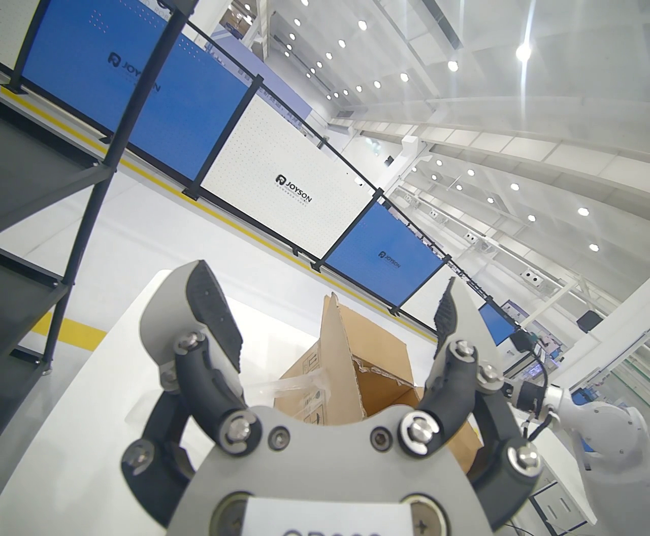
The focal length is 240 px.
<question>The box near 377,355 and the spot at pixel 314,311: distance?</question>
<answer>About 1.65 m.</answer>
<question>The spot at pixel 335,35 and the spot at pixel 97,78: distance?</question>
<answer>About 7.22 m.</answer>
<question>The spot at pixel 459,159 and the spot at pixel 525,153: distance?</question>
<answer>About 1.67 m.</answer>
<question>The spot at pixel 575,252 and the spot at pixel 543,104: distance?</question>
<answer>About 4.21 m.</answer>
